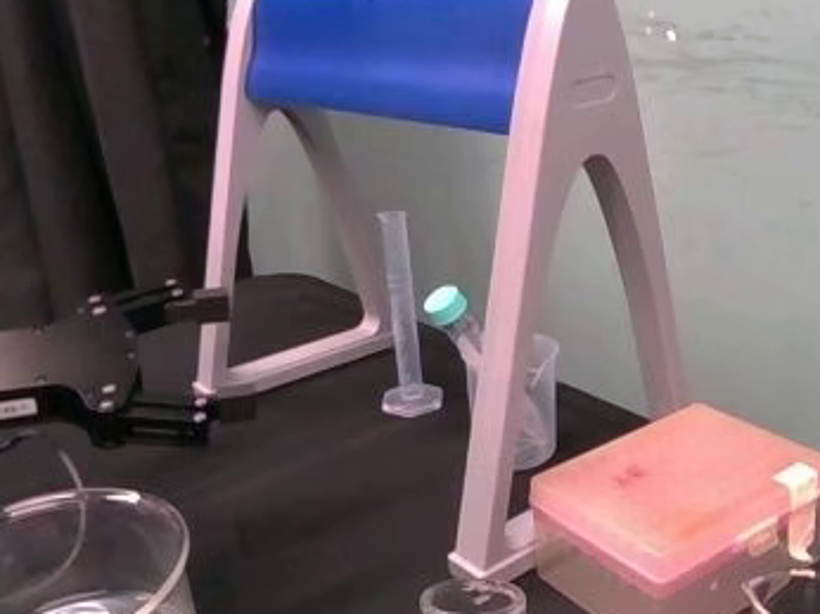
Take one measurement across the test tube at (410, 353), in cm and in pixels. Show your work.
Actual size ≈ 11.4 cm
Endpoints: (408, 244), (412, 415)
Size in the image = √((412 - 408)² + (415 - 244)²) = 171 px
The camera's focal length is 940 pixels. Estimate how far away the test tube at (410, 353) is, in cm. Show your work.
Depth = focal length · actual size / size in the image = 940 · 11.4 / 171 = 62.7 cm
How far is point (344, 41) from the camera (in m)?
0.518
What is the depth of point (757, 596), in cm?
35.6
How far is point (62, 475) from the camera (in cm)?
58.8
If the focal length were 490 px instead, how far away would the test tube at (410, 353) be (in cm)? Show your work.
Depth = focal length · actual size / size in the image = 490 · 11.4 / 171 = 32.7 cm
